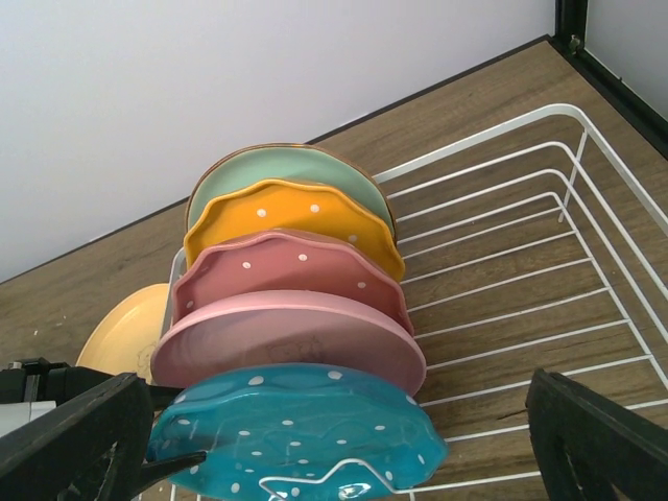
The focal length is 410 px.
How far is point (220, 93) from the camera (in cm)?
59.6
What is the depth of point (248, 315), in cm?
25.5
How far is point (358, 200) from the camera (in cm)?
34.7
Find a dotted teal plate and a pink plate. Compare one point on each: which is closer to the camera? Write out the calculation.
Dotted teal plate: pixel (284, 420), depth ≈ 22.8 cm
Pink plate: pixel (265, 328), depth ≈ 26.1 cm
Comparison: 22.8 < 26.1
Answer: dotted teal plate
